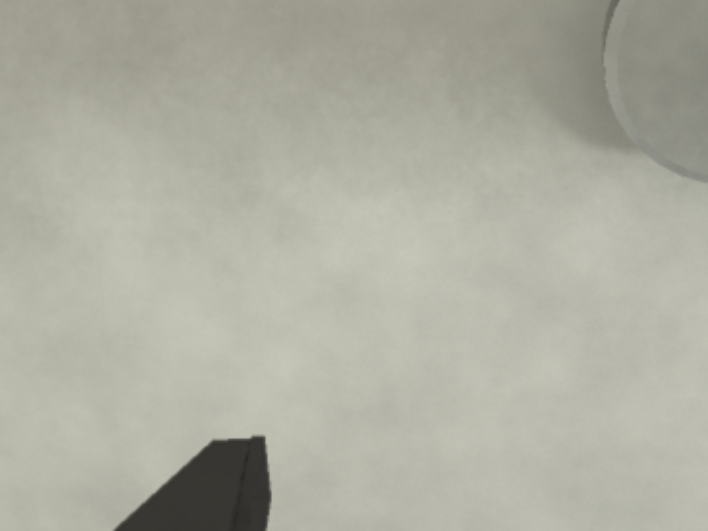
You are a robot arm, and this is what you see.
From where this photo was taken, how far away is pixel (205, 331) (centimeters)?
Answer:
44.2 cm
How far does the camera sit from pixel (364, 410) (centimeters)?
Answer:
44.2 cm
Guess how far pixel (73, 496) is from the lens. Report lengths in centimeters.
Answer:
49.5 cm
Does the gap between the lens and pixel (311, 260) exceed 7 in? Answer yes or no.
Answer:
yes
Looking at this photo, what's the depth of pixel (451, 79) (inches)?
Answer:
14.8 in
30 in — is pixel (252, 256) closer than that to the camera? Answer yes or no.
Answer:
yes
